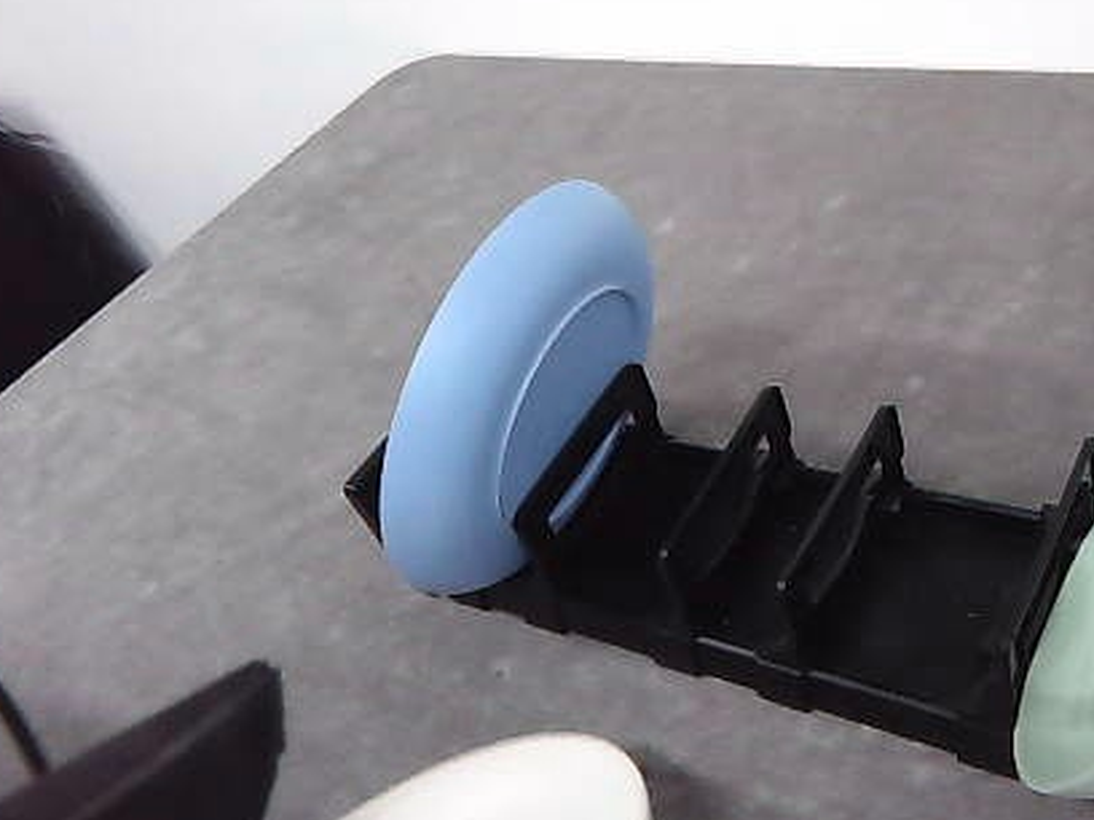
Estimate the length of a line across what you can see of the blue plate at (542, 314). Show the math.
Actual size ≈ 18.4 cm
Edge pixels: (401, 571), (619, 199)
Apparent size = √((619 − 401)² + (571 − 199)²) = 431 px
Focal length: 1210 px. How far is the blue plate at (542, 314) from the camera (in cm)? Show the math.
Distance = focal length × actual size / apparent size = 1210 × 18.4 / 431 = 51.7 cm
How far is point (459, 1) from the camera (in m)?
1.053
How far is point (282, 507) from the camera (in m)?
0.704
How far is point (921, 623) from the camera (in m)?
0.514
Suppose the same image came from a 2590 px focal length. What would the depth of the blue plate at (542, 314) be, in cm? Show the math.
Distance = focal length × actual size / apparent size = 2590 × 18.4 / 431 = 110.6 cm
